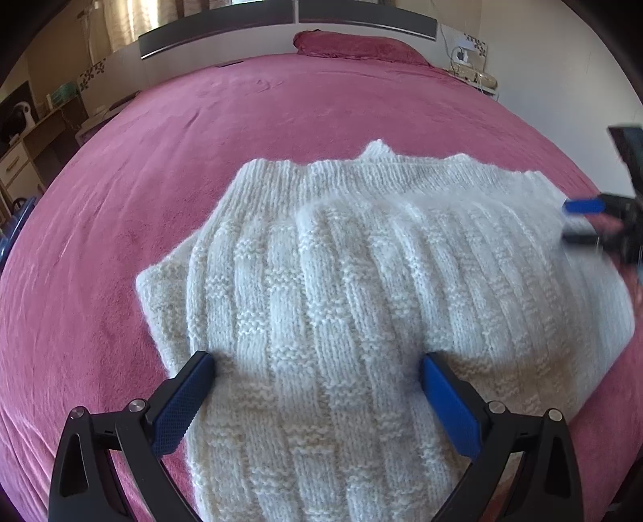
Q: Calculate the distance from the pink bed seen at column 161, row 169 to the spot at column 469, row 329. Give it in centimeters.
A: Approx. 31.4 centimeters.
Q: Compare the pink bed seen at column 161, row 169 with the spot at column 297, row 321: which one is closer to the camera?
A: The spot at column 297, row 321.
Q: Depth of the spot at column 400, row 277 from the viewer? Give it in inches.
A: Approx. 4.0 inches.
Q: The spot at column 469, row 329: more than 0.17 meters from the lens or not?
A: No.
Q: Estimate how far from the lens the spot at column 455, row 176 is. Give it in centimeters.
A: Approx. 15.8 centimeters.
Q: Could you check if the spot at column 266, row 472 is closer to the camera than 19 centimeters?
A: Yes.
